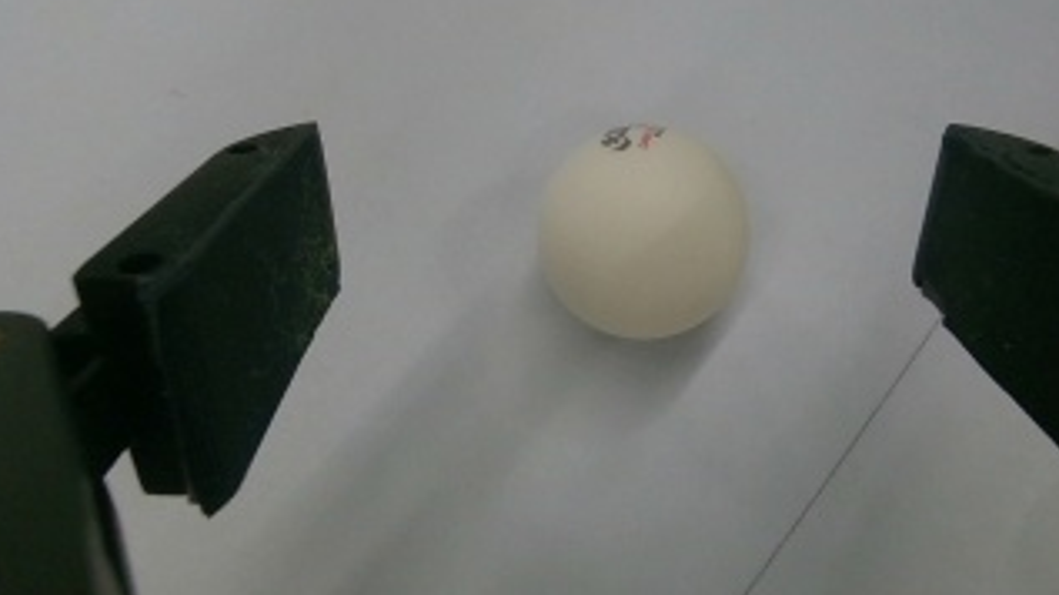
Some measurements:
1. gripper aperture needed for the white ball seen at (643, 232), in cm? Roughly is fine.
It's about 4 cm across.
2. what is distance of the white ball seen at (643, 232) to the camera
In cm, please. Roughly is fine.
That's 12 cm.
